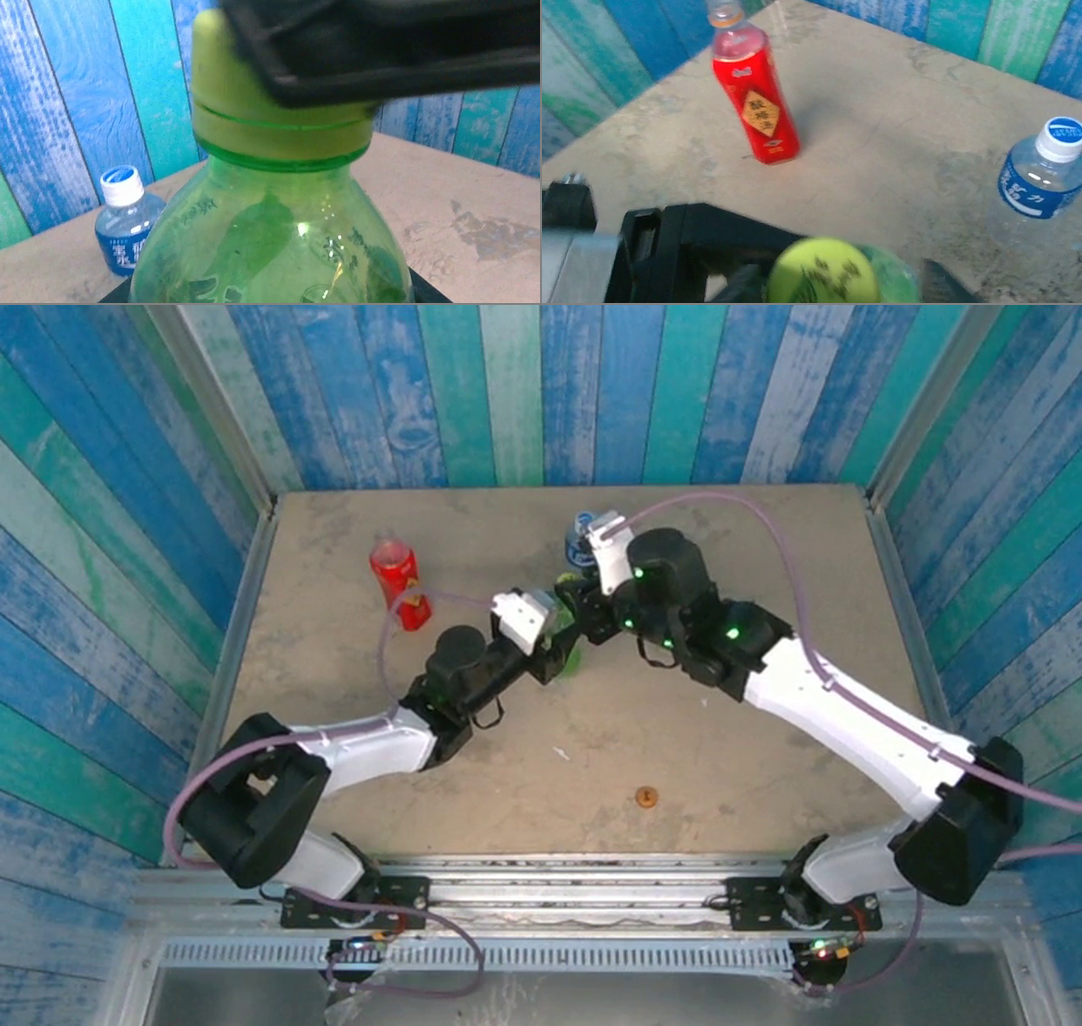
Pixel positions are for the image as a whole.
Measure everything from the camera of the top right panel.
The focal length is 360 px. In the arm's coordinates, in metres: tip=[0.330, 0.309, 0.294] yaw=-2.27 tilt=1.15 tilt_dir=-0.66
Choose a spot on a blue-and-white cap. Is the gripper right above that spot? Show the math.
Blue-and-white cap: pixel (1064, 135)
Spot straight below the gripper: (842, 282)
Offset right in the picture ≈ 0.155 m
Offset up in the picture ≈ 0.147 m
Picture right, in the arm's axes = (cos(yaw), sin(yaw)) = (cos(-2.27), sin(-2.27)) = (-0.644, -0.765)
Picture up, in the arm's axes = (-sin(yaw), cos(yaw)) = (0.765, -0.644)
Move = offset right × picture right + offset up × picture up = 0.155 × (-0.644, -0.765) + 0.147 × (0.765, -0.644) = (0.013, -0.213) m
Goal = tip + move = (0.330, 0.309) + (0.013, -0.213) = (0.343, 0.096) m
Length of the move = √(0.013² + (-0.213)²) = 0.213 m
Lined up (within 0.02 m)? 0.213 ≥ 0.02, so no
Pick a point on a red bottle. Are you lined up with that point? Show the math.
Red bottle: pixel (754, 106)
Spot straight below the gripper: (842, 282)
Offset right in the picture ≈ -0.113 m
Offset up in the picture ≈ 0.254 m
Picture right, in the arm's axes = (cos(yaw), sin(yaw)) = (cos(-2.27), sin(-2.27)) = (-0.644, -0.765)
Picture up, in the arm's axes = (-sin(yaw), cos(yaw)) = (0.765, -0.644)
Move = offset right × picture right + offset up × picture up = -0.113 × (-0.644, -0.765) + 0.254 × (0.765, -0.644) = (0.267, -0.077) m
Goal = tip + move = (0.330, 0.309) + (0.267, -0.077) = (0.597, 0.232) m
Length of the move = √(0.267² + (-0.077)²) = 0.278 m
Lined up (within 0.02 m)? 0.278 ≥ 0.02, so no
